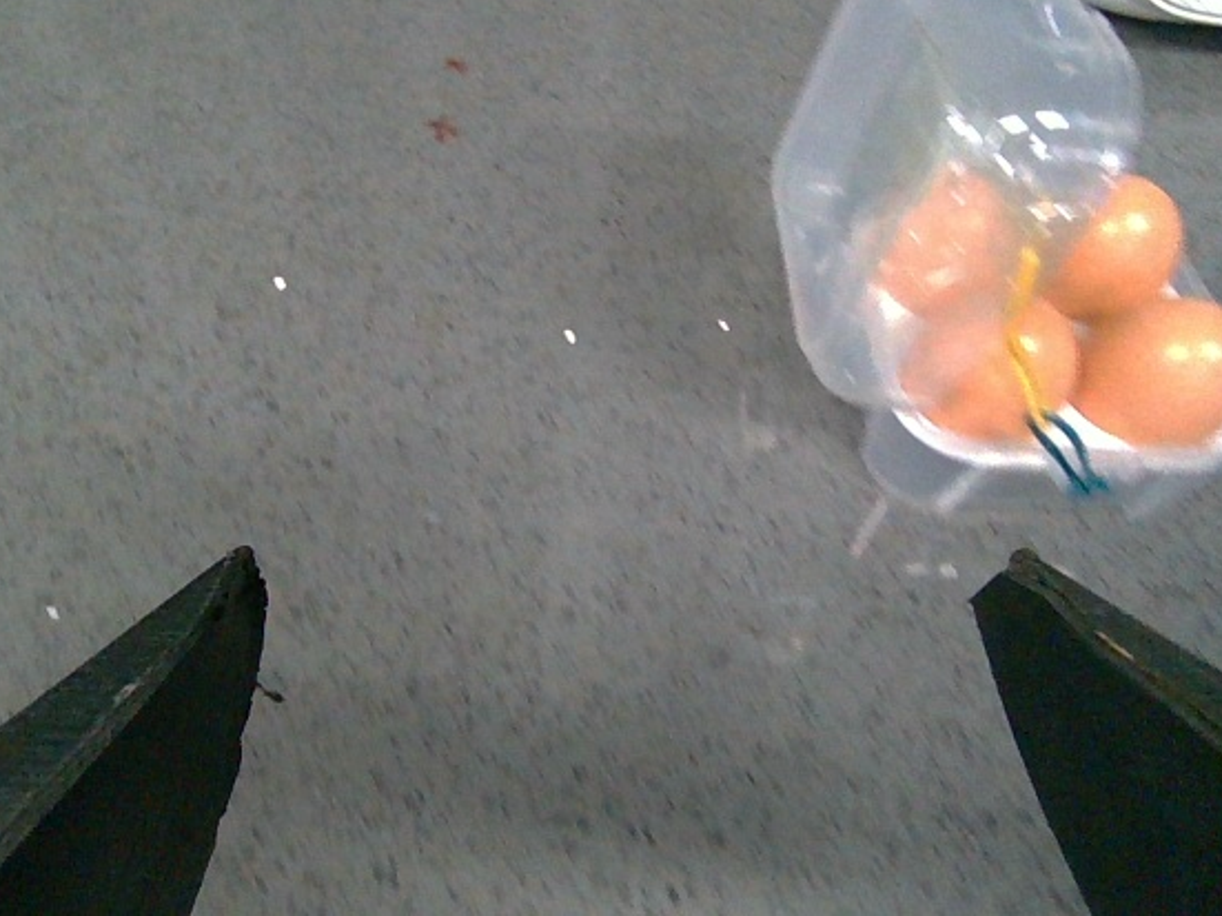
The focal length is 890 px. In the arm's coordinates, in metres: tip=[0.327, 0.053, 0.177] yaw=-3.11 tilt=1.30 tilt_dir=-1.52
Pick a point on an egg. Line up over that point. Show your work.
Egg: at (1165, 382)
Where the gripper would land: (607, 908)
Offset right in the image ~ 0.146 m
Offset up in the image ~ 0.104 m
Image right, in the arm's axes = (cos(yaw), sin(yaw)) = (cos(-3.11), sin(-3.11)) = (-1.000, -0.032)
Image up, in the arm's axes = (-sin(yaw), cos(yaw)) = (0.032, -1.000)
Move = offset right * image right + offset up * image up = 0.146 * (-1.000, -0.032) + 0.104 * (0.032, -1.000) = (-0.143, -0.109) m
Goal = tip + move = (0.327, 0.053) + (-0.143, -0.109) = (0.184, -0.056) m
Distance to move = sqrt((-0.143)**2 + (-0.109)**2) = 0.180 m
Lined up to begin with (within 0.02 m)? 0.180 >= 0.02, so no
